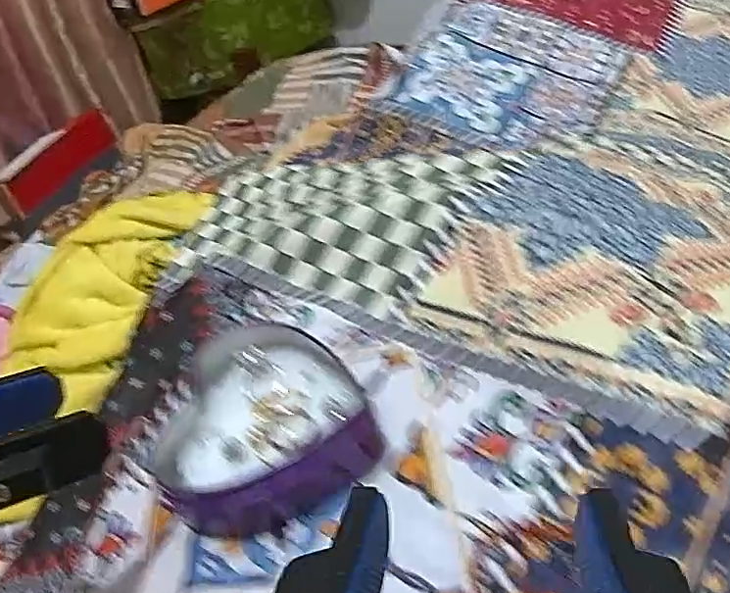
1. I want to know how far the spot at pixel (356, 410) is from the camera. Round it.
9 inches
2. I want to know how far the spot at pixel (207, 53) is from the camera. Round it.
61 inches
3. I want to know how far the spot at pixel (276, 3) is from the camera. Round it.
62 inches
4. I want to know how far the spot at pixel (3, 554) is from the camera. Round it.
16 inches
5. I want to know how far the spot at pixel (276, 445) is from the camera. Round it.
10 inches
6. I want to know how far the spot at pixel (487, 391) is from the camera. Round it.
11 inches
